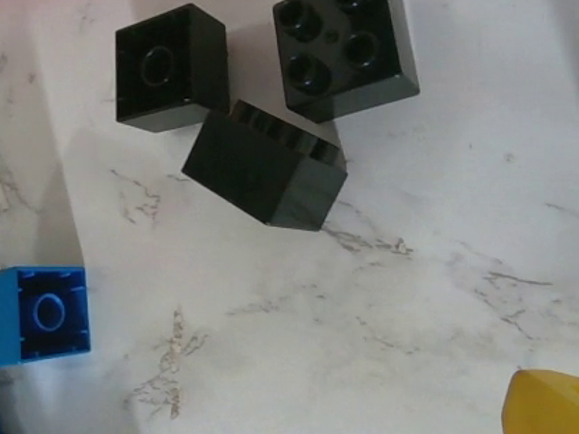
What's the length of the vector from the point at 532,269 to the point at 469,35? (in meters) 0.061 meters.
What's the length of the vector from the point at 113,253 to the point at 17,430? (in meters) 0.086 meters.
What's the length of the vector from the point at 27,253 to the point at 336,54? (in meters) 0.155 meters.
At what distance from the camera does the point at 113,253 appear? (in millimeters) 197 millimeters.
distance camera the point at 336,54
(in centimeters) 14.1 centimeters.
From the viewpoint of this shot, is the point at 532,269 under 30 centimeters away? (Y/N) Y.
